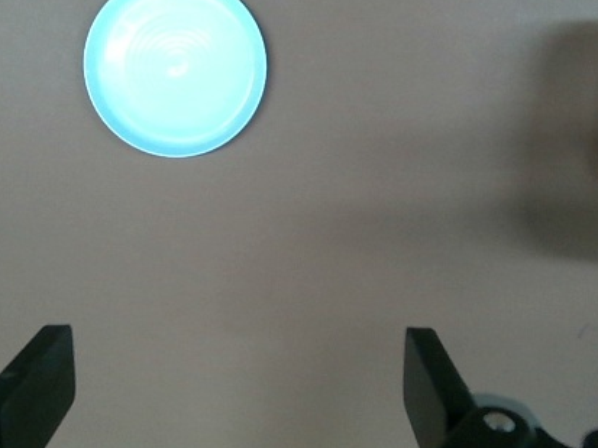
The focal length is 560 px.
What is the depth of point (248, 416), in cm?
63.3
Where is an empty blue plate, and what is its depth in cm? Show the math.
Position in the image: (175, 64)
Edges: (83, 65), (267, 65)
Apparent size = 267 - 83 = 184 px
True size ≈ 18.8 cm
Depth = focal length · true size / apparent size = 560 · 18.8 / 184 = 57.2 cm
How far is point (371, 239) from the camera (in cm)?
60.8
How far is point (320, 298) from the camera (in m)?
0.616
